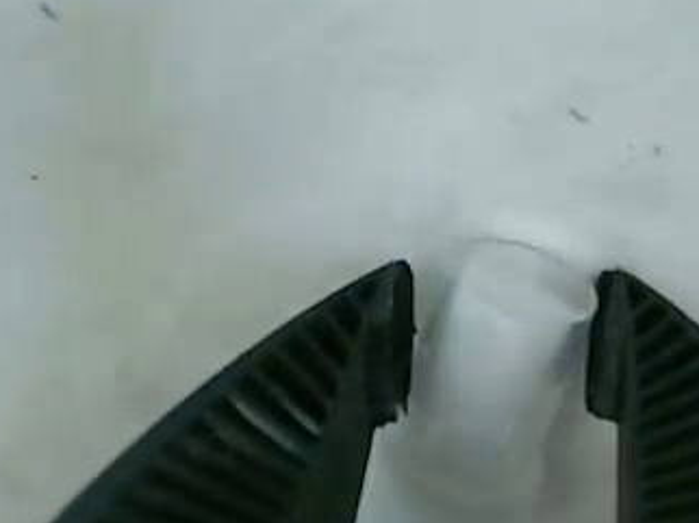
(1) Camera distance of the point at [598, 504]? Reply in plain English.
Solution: It's about 150 mm away.
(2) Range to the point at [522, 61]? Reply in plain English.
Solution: The camera is 128 mm from the point at [522, 61].
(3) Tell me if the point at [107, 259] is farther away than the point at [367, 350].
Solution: yes
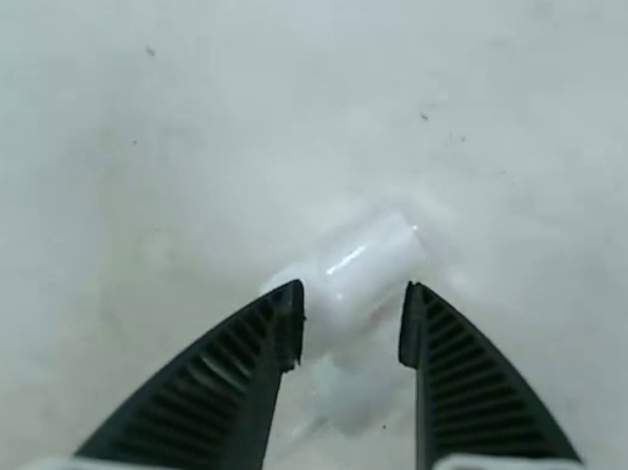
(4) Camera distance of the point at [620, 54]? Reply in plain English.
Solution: It's about 117 mm away.
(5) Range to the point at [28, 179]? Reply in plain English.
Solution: The camera is 150 mm from the point at [28, 179].
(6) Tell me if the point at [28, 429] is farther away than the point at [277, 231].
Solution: yes
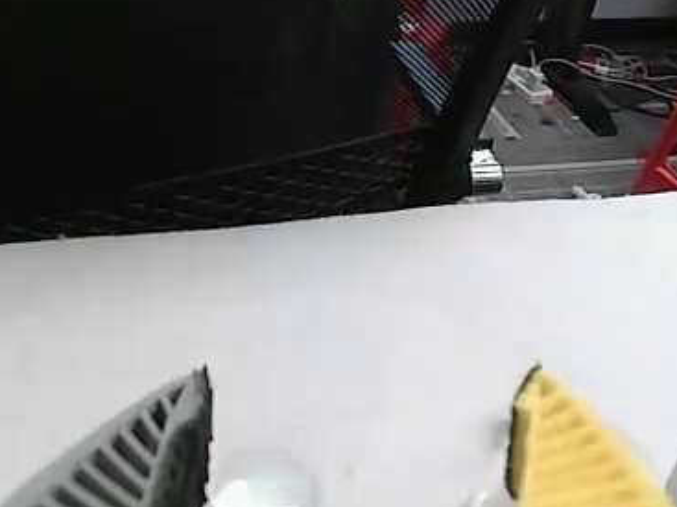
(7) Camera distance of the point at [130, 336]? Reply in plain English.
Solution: It's about 355 mm away.
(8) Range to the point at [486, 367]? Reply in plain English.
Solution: The camera is 365 mm from the point at [486, 367].
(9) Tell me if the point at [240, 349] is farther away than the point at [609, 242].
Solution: no
